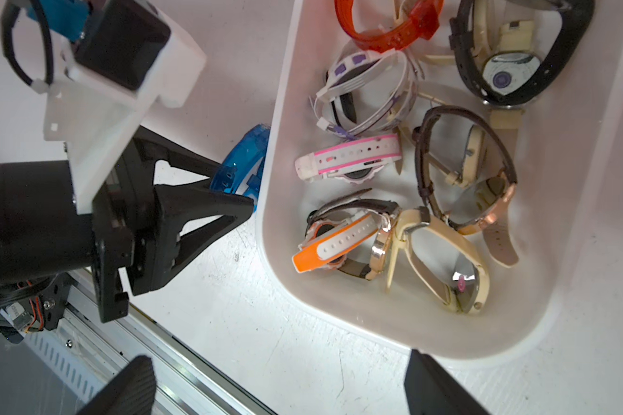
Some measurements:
Input: relative position of the watch at (241, 163) wrt fingertips in gripper coords
Give it in centimetres.
Output: Left 3.3 centimetres, then up 0.2 centimetres, then forward 14.9 centimetres
Input: Does the box at (486, 341) lie left or right of the jaws?
Output: Right
Input: Depth to the box at (486, 341), please. Give it in centimetres.
Output: 17.0 centimetres
